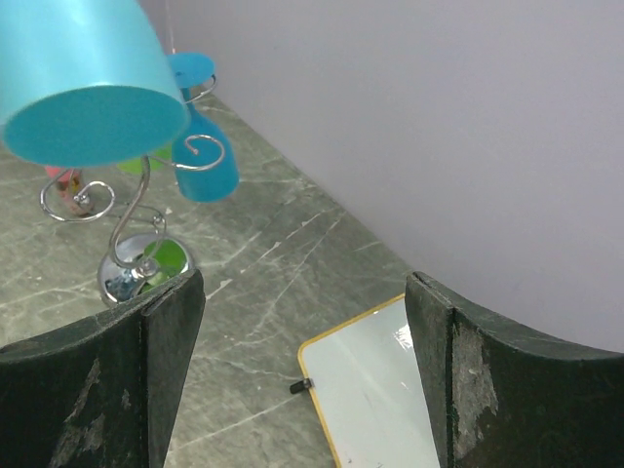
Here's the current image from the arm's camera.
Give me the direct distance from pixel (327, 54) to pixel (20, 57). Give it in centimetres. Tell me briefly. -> The actual distance between pixel (327, 54) and pixel (20, 57) is close to 51.9 cm.
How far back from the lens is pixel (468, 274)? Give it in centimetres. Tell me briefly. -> The distance between the lens and pixel (468, 274) is 65.0 cm.
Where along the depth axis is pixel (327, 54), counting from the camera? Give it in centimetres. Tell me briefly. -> Measured from the camera, pixel (327, 54) is 60.6 cm away.
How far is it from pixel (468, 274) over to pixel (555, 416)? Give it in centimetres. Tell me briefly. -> The estimated distance from pixel (555, 416) to pixel (468, 274) is 62.7 cm.
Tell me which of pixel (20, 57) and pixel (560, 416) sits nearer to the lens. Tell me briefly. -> Comparing pixel (20, 57) and pixel (560, 416), the smaller distance from the camera belongs to pixel (560, 416).
